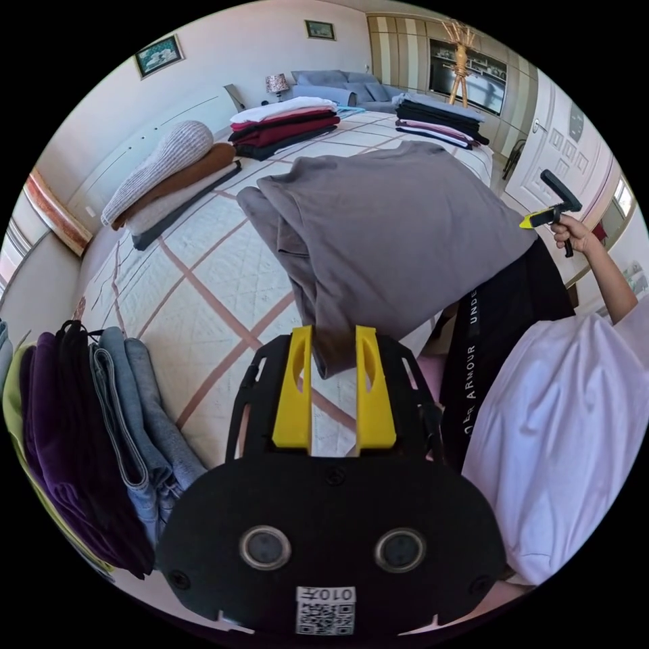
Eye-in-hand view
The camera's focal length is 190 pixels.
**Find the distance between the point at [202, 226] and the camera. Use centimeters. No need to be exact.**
About 33 centimeters

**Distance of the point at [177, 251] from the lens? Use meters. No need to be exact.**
About 0.31 meters

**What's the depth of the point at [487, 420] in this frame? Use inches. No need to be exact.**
About 7 inches

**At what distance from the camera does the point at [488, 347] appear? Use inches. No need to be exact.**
About 9 inches

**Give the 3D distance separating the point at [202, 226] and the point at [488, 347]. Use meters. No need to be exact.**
About 0.60 meters

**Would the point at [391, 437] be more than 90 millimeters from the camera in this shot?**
No

